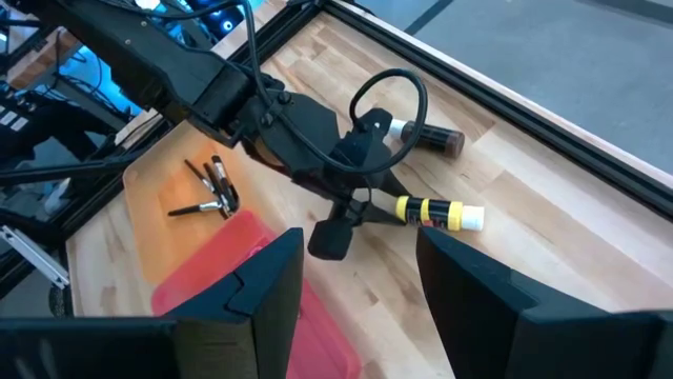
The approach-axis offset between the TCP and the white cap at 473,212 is 25.5 centimetres.
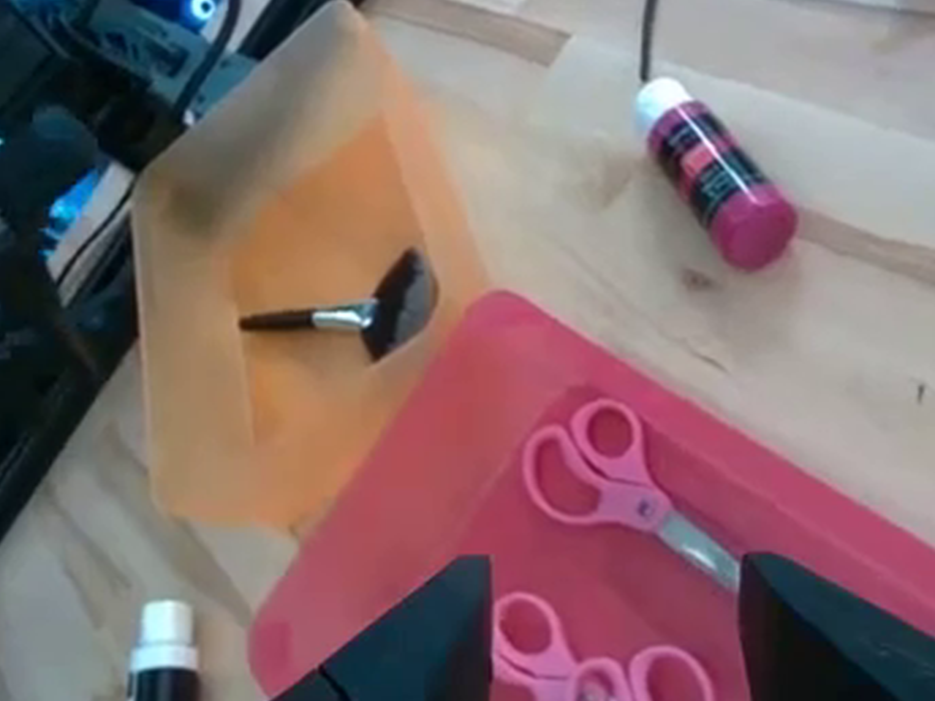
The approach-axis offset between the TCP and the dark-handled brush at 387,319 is 36.7 centimetres.
